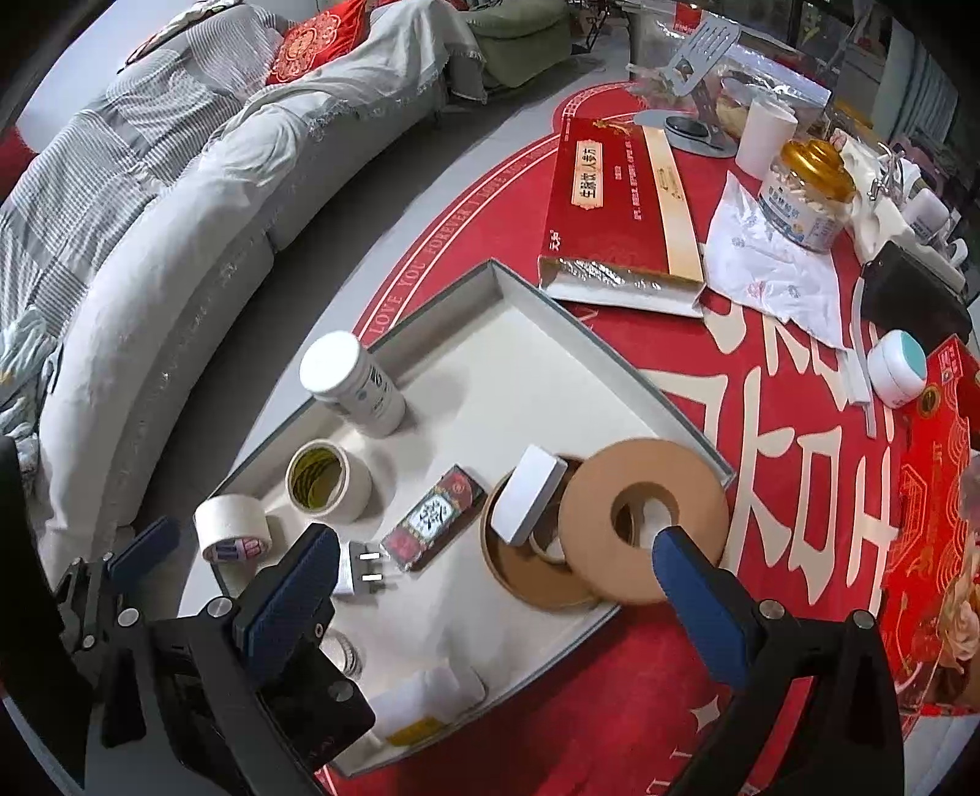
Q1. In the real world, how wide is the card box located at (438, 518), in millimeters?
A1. 29

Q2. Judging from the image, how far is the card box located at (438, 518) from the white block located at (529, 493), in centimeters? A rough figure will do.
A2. 5

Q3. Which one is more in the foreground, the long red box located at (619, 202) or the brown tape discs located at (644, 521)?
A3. brown tape discs

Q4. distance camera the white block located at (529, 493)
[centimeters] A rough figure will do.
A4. 18

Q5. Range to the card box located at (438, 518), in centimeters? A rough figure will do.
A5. 20

